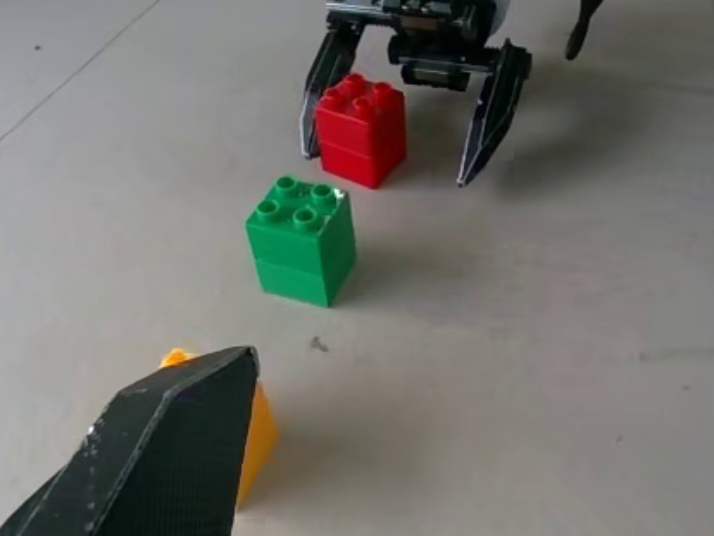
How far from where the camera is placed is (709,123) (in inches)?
13.46

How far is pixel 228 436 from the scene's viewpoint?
9.1 cm

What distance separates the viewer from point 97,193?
343 millimetres

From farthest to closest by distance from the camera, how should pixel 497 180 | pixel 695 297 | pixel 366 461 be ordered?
pixel 497 180, pixel 695 297, pixel 366 461

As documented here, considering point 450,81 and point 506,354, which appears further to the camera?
point 450,81

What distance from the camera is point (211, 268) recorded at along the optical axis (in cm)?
29.9

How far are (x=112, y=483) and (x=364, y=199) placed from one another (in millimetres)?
264

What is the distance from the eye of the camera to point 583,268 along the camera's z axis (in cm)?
27.9

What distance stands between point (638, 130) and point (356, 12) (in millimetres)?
155

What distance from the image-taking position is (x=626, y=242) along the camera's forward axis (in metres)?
0.287

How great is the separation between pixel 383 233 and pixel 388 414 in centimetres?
9.6

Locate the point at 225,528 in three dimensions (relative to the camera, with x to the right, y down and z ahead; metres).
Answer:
(-0.017, 0.034, 0.088)

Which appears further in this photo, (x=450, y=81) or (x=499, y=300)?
(x=450, y=81)

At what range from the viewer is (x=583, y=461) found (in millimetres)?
214

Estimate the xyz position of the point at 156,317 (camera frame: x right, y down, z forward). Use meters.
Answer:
(-0.079, 0.020, 0.280)

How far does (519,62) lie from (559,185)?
59 mm

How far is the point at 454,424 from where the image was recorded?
230 mm
